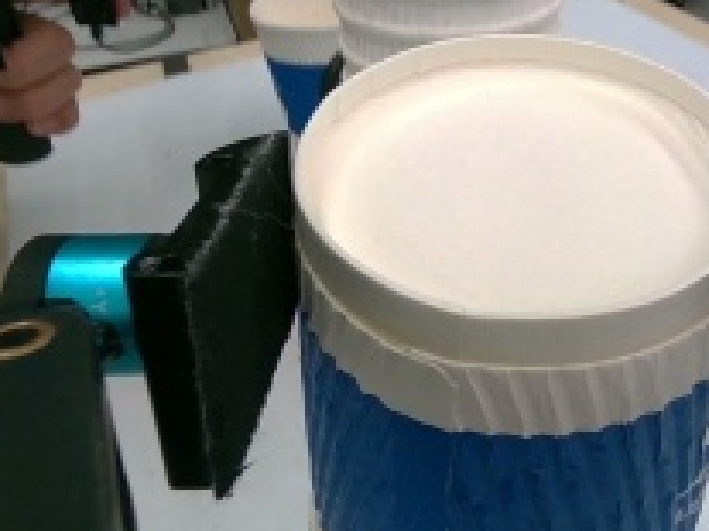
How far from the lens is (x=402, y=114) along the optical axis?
100 millimetres

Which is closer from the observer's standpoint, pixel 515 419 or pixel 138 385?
pixel 515 419

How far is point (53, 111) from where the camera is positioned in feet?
1.140

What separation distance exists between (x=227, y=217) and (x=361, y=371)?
0.022 m

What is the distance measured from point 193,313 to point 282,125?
0.448 meters

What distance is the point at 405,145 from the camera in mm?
97

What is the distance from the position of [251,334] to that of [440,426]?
2.5 centimetres

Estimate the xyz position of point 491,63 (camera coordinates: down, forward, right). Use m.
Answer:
(-0.030, 0.106, 0.020)

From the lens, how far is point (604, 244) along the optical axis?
82 millimetres

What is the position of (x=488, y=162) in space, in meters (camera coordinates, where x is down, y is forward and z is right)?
(-0.013, 0.094, 0.017)

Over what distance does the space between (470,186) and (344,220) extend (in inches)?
0.64

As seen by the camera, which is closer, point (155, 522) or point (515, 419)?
point (515, 419)

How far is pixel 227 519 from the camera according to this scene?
28.1 cm

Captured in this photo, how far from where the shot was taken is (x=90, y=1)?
320 mm

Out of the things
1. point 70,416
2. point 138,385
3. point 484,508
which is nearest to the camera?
point 70,416

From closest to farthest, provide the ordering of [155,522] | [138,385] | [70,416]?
[70,416] → [155,522] → [138,385]

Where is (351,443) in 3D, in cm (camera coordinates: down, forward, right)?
(2.2, 9.4, 0.0)

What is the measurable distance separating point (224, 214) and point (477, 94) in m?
0.040

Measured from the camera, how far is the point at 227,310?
83 millimetres

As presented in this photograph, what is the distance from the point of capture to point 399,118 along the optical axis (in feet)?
0.327

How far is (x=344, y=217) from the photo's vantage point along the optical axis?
8.9cm

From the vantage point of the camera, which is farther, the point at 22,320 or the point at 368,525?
the point at 368,525
